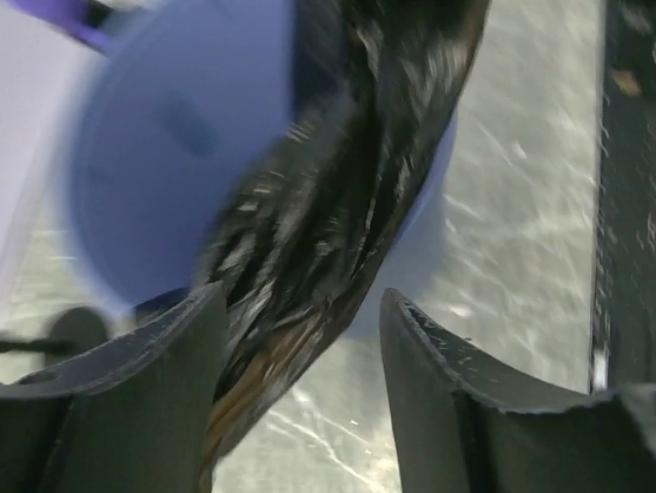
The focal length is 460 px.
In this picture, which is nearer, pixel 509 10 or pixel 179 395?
pixel 179 395

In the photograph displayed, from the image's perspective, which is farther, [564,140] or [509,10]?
[509,10]

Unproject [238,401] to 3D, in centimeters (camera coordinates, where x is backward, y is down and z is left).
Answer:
(-22.3, 7.5, 4.3)

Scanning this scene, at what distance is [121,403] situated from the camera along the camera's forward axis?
74 mm

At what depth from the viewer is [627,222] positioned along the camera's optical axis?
0.44 meters

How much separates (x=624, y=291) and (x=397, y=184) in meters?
0.33

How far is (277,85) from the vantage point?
396 mm

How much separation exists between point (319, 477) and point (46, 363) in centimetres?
38.4

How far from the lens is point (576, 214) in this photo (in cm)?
45.2

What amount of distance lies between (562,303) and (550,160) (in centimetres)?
14.7

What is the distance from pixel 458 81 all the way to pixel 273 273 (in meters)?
0.12

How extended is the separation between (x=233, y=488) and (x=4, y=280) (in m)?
0.46

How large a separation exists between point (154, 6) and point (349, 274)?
0.24 metres

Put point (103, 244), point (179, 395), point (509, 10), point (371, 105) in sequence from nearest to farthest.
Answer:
point (179, 395), point (371, 105), point (103, 244), point (509, 10)

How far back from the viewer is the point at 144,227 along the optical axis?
334mm

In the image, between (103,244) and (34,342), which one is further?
(34,342)

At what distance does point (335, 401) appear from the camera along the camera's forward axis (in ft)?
1.54

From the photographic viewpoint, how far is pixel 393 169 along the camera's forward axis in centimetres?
21.0

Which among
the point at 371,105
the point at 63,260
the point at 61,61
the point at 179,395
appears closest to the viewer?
the point at 179,395

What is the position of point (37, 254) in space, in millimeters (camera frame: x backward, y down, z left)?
(-653, 11, 419)

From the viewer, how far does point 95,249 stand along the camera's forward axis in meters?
0.28

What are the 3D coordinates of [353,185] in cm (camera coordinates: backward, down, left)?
(-21.6, -2.8, -1.2)

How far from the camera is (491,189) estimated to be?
484mm
